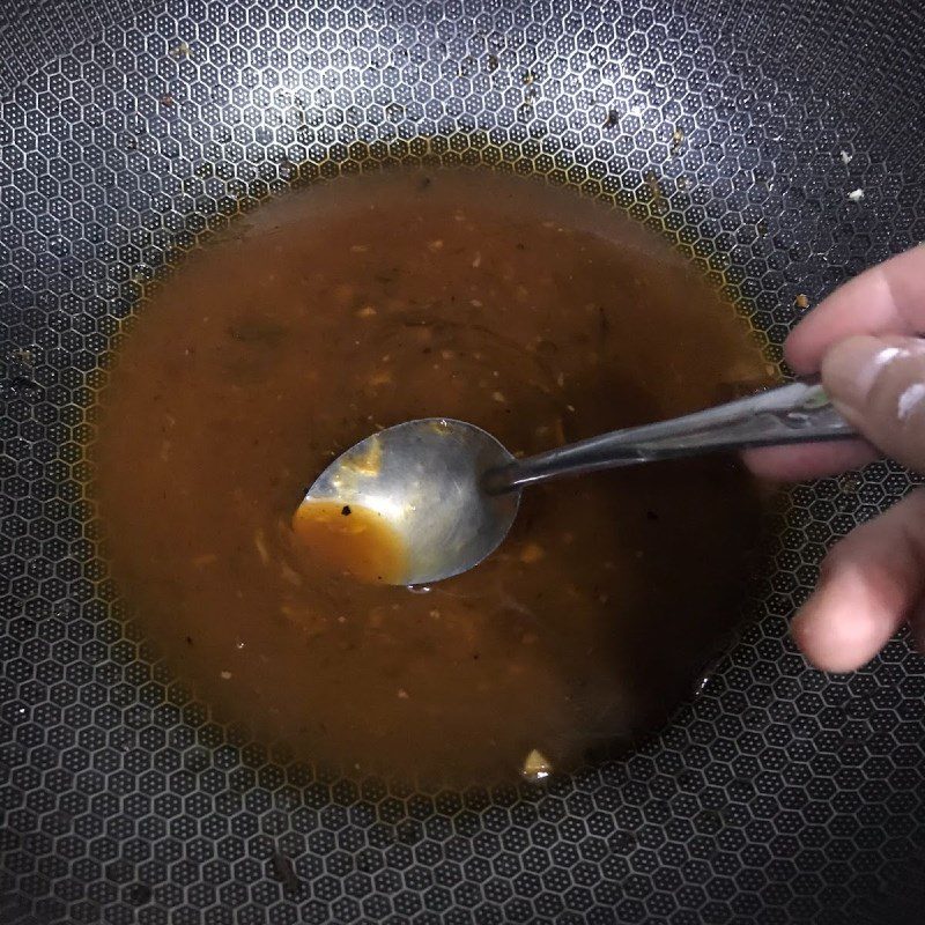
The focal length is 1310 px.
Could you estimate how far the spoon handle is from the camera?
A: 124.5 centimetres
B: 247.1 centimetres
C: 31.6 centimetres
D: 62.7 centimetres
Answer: C: 31.6 centimetres
